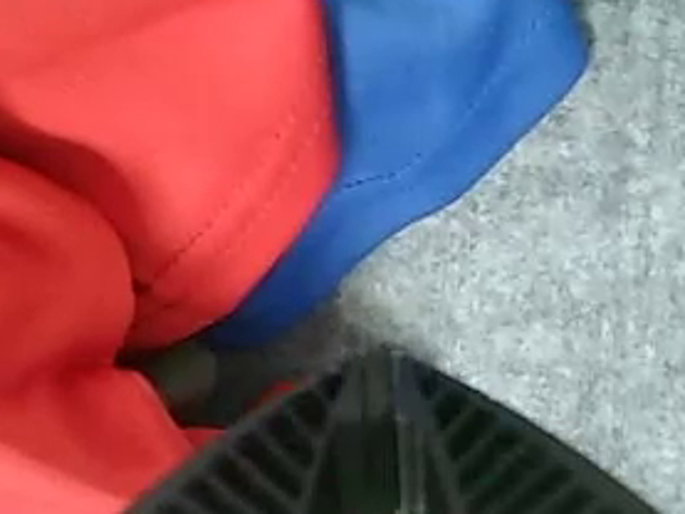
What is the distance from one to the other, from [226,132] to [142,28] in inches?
0.93

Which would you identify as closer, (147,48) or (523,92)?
(147,48)

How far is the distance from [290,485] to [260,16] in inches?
3.50

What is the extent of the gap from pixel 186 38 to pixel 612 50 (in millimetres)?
87

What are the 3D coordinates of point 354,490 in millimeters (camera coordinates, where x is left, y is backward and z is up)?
(-1, -121, -25)

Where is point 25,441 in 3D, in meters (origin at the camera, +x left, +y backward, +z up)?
(0.045, -0.167, -0.026)

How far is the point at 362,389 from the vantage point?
4.93 inches

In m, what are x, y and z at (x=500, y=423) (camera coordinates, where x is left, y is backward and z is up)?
(-0.016, -0.116, -0.017)

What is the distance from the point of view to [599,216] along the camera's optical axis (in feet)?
0.74

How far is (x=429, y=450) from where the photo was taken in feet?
0.38

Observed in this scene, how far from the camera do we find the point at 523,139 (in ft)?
0.73

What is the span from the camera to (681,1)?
0.21 metres

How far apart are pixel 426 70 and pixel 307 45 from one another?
27 mm

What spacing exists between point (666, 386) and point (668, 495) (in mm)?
25

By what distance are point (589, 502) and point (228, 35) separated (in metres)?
0.10

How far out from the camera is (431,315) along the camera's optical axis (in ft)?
0.79

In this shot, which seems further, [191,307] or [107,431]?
[191,307]

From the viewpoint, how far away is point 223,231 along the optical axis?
19.7 cm

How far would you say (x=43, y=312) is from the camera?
0.582ft

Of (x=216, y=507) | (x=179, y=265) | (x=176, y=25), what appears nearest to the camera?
(x=216, y=507)

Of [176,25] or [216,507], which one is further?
[176,25]

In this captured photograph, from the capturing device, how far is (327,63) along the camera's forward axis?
18.9 centimetres

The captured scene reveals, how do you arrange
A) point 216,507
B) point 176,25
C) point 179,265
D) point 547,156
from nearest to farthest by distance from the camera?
point 216,507 < point 176,25 < point 179,265 < point 547,156
